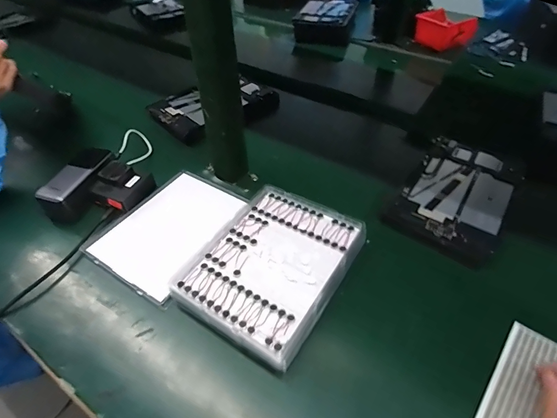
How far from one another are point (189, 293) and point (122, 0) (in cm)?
145.0

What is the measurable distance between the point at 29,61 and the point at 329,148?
1.015 metres

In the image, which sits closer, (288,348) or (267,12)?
(288,348)

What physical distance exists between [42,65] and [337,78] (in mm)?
985

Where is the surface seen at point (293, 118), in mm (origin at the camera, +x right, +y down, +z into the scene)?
(41, -254, 1026)

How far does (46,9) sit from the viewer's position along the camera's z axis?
5.070 feet

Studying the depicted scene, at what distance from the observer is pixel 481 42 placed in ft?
3.382

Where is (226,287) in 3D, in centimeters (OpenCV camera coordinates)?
(-6.3, 9.6, 44.4)

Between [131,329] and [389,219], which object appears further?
[389,219]

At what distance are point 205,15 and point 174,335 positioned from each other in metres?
0.384

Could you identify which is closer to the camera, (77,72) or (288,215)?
(288,215)

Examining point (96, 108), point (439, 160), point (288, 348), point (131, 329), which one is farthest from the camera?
point (96, 108)

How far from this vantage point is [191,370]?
411mm

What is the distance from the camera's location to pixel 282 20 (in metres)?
1.297

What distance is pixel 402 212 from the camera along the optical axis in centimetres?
55.6

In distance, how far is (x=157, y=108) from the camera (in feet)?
2.554

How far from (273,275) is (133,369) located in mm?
188

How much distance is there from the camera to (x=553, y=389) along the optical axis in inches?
13.39

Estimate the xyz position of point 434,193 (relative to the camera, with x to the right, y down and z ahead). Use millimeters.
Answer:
(248, -24, 578)

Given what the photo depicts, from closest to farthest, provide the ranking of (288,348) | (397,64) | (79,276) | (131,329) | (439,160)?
(288,348) → (131,329) → (79,276) → (439,160) → (397,64)

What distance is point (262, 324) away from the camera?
410mm

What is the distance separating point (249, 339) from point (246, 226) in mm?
162

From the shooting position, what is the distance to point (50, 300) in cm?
48.0
